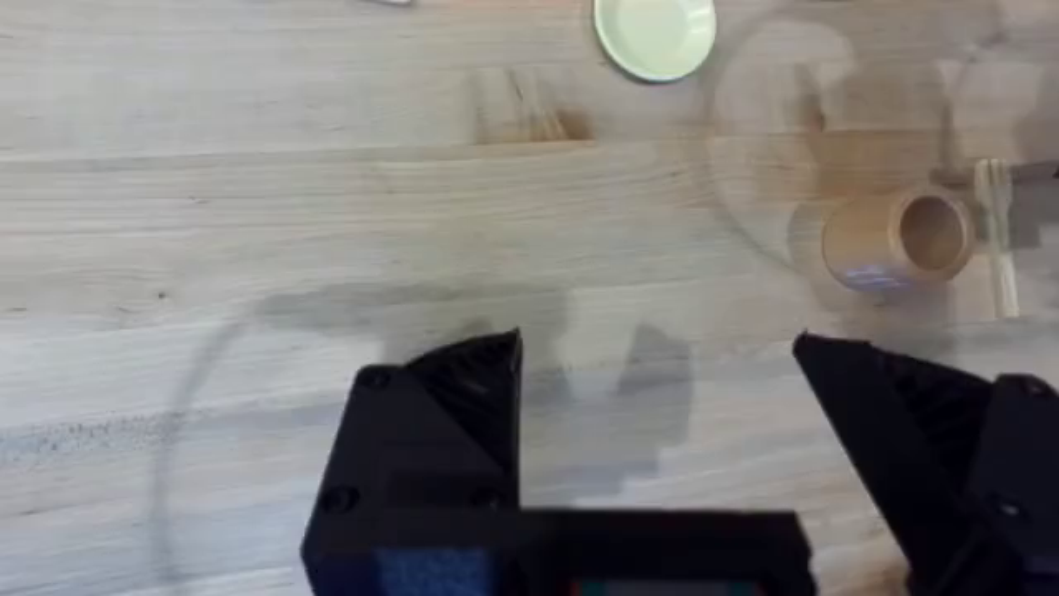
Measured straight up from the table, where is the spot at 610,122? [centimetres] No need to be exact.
Its height is 0 cm.
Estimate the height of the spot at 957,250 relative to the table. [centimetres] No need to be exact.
It's 6 cm up.
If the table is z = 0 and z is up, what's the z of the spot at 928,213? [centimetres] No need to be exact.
It's 5 cm up.
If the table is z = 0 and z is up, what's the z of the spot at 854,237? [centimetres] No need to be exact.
Its height is 3 cm.
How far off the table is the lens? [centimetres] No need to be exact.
It's 35 cm up.
